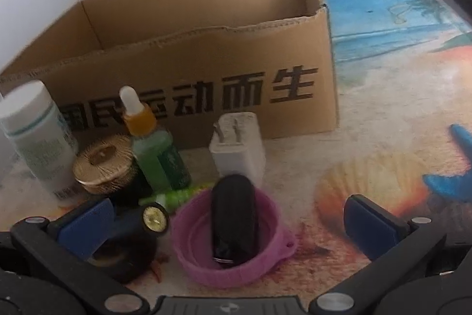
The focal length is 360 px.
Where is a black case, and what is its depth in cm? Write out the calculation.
Position in the image: (235, 218)
Endpoints: (210, 222), (258, 219)
Apparent span = sqrt((258 - 210)^2 + (222 - 219)^2) = 48 px
Physical span: about 2.9 cm
Distance from the camera = focal length * physical span / apparent span = 360 * 2.9 / 48 = 21.8 cm
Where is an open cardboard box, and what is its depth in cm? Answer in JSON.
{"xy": [194, 77], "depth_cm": 26.0}
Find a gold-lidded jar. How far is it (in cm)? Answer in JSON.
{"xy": [103, 164], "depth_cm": 25.4}
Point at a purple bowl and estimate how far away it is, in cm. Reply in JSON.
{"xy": [223, 275], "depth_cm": 18.9}
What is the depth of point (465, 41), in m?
0.34
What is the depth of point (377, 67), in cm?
34.1
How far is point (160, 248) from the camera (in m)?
0.23
